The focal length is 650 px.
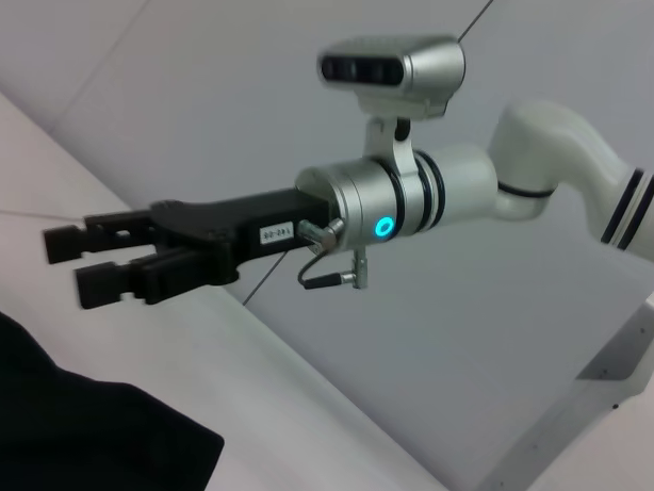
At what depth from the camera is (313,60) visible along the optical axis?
0.84 metres

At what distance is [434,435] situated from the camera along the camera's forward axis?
0.83 metres

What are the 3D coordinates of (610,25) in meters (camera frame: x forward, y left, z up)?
(0.775, -0.334, 0.260)

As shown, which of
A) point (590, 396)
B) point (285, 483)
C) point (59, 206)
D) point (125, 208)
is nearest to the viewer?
point (285, 483)

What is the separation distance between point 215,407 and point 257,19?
53.2 cm

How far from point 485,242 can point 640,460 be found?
1.51 m

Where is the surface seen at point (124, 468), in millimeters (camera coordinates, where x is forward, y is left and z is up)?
(386, 120, -132)

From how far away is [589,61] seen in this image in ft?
2.57

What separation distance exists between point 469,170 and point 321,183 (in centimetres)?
11.5

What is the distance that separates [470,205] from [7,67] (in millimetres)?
739

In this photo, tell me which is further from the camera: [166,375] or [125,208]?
[125,208]

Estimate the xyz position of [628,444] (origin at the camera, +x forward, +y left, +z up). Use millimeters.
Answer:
(1991, -913, -604)

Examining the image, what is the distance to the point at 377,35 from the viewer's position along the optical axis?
83.1cm

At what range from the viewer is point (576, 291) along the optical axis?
0.80 meters

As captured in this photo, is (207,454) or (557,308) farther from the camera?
(557,308)

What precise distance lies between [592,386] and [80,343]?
1859 millimetres

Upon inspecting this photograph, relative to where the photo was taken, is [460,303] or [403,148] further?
[460,303]

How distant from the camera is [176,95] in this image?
2.876ft

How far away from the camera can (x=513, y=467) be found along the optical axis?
2028mm

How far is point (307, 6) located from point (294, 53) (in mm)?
61

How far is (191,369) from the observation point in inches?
22.68

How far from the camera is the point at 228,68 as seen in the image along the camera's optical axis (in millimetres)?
864

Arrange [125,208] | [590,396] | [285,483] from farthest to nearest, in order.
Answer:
[590,396], [125,208], [285,483]
